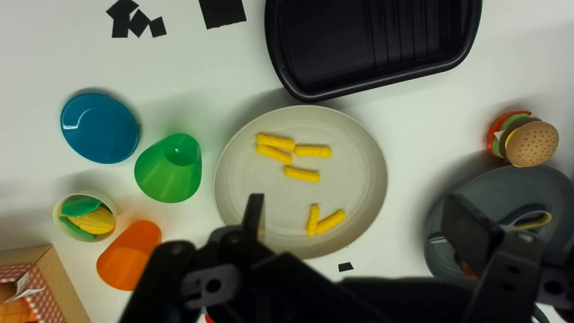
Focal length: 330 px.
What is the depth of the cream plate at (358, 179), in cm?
48.7
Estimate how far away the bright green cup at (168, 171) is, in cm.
42.5
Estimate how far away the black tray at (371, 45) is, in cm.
40.6
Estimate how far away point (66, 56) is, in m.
0.395
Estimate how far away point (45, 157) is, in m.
0.448
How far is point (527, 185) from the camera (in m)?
0.502
